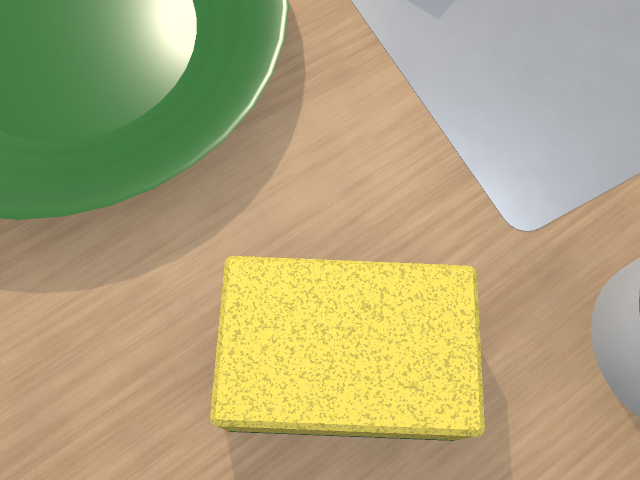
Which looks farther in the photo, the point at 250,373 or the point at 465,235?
the point at 465,235

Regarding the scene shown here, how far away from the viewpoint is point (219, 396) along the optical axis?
20.9 centimetres

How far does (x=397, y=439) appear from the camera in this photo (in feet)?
0.796

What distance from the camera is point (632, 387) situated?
23.6cm

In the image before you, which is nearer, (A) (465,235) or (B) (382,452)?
(B) (382,452)

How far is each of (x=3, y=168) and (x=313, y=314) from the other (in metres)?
0.153

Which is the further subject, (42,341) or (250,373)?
(42,341)

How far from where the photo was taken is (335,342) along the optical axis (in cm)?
21.6

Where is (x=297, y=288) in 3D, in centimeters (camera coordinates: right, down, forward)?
(-0.8, 1.7, 22.2)

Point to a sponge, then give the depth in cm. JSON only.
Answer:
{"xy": [348, 349], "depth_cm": 21.5}

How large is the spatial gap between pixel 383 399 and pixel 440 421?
20 millimetres

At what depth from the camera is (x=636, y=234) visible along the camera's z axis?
0.274 meters

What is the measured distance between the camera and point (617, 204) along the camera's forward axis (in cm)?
27.9

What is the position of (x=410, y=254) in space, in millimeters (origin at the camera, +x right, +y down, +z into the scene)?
(39, 6, 269)

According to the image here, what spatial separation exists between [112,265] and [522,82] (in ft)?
0.683

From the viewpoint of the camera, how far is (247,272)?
0.224 metres

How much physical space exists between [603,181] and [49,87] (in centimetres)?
25.9

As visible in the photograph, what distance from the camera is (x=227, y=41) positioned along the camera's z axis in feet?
0.959
